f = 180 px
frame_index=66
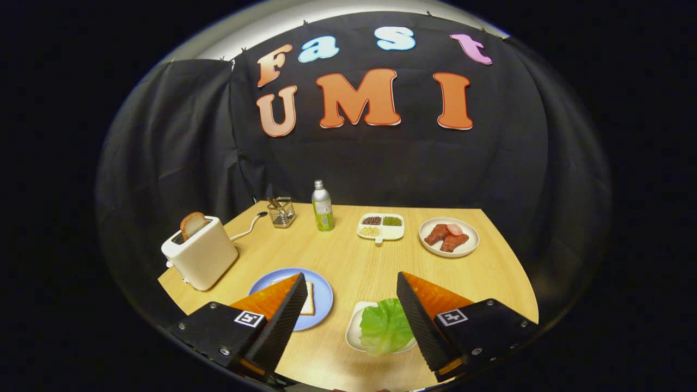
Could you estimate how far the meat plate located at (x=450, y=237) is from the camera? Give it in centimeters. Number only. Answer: 48.4
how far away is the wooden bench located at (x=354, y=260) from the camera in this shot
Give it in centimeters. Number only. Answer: 47.4
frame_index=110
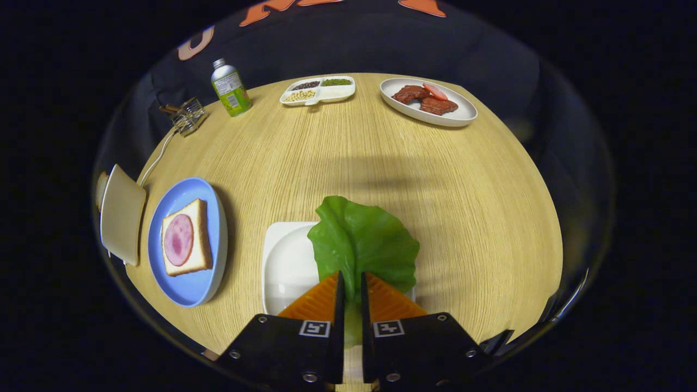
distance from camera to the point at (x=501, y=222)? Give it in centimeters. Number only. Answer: 17.4
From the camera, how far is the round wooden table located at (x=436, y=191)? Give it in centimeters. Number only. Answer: 19.8
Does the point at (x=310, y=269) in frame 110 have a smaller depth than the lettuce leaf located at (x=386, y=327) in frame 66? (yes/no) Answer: yes
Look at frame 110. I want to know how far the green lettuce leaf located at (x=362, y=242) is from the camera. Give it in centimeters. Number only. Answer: 14.6
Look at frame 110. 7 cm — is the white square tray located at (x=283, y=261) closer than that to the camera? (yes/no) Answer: no
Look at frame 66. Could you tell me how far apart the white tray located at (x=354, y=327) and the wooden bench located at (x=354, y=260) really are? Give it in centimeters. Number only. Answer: 22.9
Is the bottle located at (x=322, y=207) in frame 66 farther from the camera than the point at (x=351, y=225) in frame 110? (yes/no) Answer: yes
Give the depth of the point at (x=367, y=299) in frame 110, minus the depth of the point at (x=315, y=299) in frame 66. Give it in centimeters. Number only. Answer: -23.4
